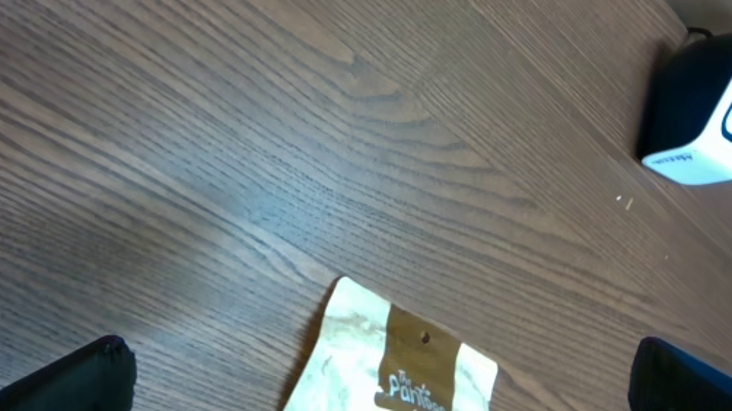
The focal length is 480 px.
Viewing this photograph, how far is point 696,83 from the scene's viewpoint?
38.8 cm

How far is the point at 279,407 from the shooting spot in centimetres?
27.9

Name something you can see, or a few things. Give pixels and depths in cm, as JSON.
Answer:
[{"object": "brown-and-white snack bag", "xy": [397, 392], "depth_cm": 30.3}]

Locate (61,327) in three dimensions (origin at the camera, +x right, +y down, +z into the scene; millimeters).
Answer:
(-146, 58, 229)

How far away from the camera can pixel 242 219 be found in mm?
266

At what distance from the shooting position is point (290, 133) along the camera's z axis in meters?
0.28

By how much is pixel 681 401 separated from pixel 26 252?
25.5 centimetres

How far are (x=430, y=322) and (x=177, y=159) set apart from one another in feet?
0.63

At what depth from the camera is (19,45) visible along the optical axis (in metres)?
0.22

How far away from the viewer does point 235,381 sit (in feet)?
0.88

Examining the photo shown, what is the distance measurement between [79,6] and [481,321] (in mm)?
312

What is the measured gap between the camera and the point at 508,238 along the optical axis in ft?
1.17

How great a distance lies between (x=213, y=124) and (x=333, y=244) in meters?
0.10

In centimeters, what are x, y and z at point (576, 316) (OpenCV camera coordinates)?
(17.8, 9.4, 39.5)

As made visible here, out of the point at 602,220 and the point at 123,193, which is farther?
the point at 602,220

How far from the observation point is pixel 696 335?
1.576 ft

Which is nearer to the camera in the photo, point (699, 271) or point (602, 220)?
point (602, 220)

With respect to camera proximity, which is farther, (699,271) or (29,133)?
(699,271)
